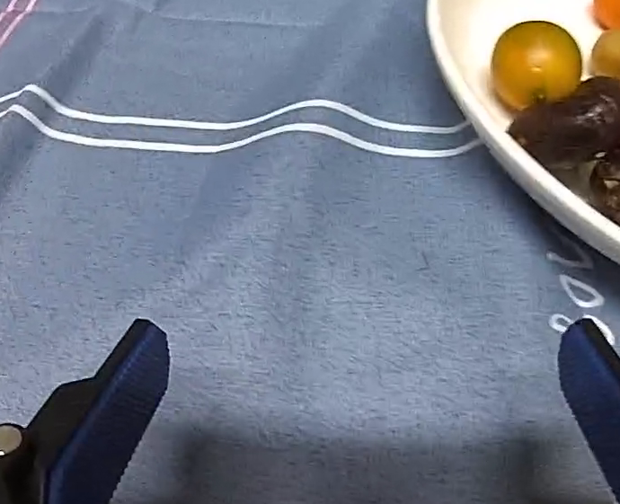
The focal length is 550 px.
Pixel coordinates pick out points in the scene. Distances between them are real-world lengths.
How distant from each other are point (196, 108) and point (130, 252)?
7.1 cm

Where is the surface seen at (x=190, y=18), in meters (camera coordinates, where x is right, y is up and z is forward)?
(-0.061, 0.114, 0.252)

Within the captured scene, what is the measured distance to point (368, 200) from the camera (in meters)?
0.187

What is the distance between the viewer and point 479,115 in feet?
0.537

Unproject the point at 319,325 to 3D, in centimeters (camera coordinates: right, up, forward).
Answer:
(0.3, -2.2, 16.1)

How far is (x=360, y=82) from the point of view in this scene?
22.2 centimetres

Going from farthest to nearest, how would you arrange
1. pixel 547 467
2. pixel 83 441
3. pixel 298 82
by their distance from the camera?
1. pixel 298 82
2. pixel 547 467
3. pixel 83 441

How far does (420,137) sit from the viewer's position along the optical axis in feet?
0.672

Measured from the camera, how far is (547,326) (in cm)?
15.9

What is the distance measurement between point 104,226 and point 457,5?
17.4cm

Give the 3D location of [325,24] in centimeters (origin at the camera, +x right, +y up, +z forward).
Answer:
(0.6, 11.0, 25.2)

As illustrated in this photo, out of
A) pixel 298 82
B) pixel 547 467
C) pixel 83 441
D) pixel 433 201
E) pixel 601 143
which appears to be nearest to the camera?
pixel 83 441

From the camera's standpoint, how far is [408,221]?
0.597 feet

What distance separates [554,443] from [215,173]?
5.60 inches

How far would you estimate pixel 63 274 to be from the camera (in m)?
0.169

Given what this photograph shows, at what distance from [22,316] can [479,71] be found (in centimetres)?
19.6

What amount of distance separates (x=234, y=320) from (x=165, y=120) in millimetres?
93

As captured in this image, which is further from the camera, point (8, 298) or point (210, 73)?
point (210, 73)

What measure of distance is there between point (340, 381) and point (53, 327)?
0.089 m

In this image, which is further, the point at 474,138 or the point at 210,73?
the point at 210,73

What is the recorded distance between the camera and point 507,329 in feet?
0.523

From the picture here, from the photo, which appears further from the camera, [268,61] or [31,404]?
[268,61]

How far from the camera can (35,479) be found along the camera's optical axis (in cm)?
7.1
